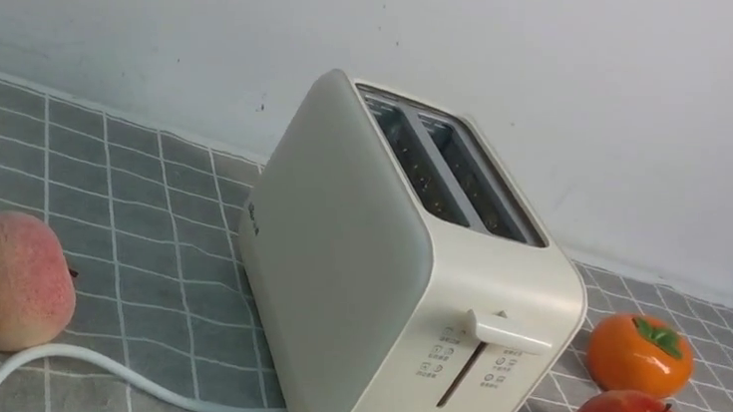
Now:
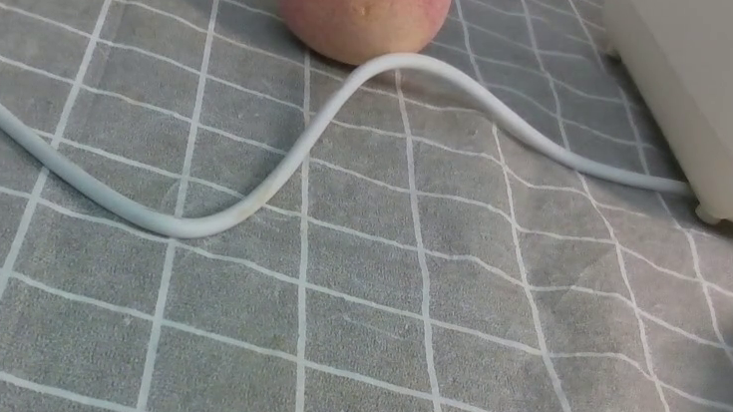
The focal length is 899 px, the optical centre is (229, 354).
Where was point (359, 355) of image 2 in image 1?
out of view
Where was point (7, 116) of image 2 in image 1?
out of view
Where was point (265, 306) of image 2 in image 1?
out of view
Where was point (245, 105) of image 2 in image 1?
out of view
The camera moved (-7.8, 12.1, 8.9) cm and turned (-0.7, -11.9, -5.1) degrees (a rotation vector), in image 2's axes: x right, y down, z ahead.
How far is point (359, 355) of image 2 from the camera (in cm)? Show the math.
In image 1: out of view, so can't triangulate
Depth by eye ≈ 30.9 cm
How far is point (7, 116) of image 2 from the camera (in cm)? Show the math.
In image 1: out of view, so can't triangulate
Depth by eye ≈ 31.0 cm
